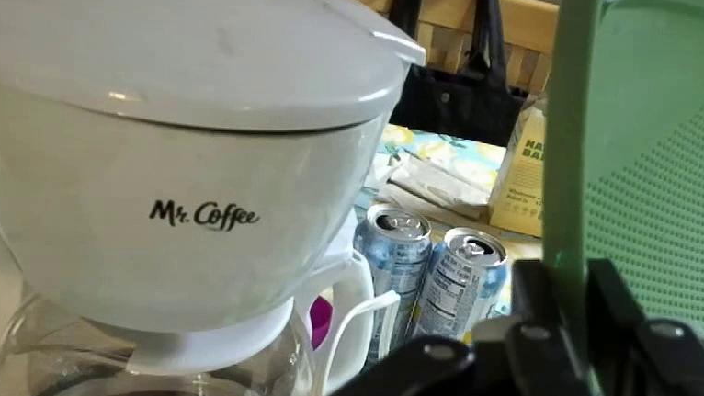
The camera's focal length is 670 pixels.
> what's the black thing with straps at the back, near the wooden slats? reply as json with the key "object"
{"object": "bag"}
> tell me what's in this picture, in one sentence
a white mr. coffee coffee maker fills the left side, with two opened drink cans, a yellow box and a black bag behind it, and a black gripper by a green perforated object on the right.
> Can you estimate how far the white coffee maker at (194, 164) is from point (256, 81) (m)? A rough figure will do.
about 0.03 m
